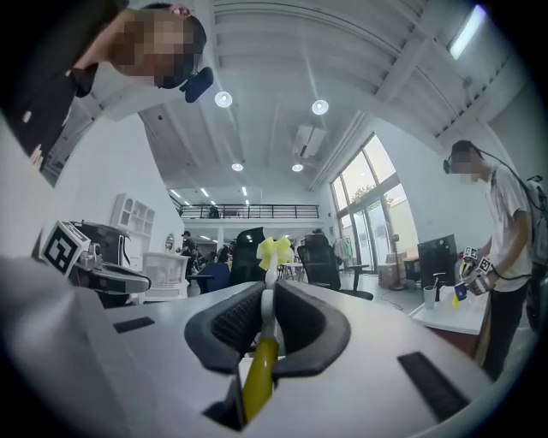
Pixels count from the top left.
Quick one: depth of point (354,202)? -> 456 cm.
Let me know the depth of point (171,272). -> 106 cm.
What's the camera's distance to point (370,241)? -> 377 cm.
please estimate depth for point (313,192) -> 725 cm.
So how far away from us is point (168,256) in this picture? -> 101 cm.
How far away from the viewer does point (260,156) sit? -> 582 cm.
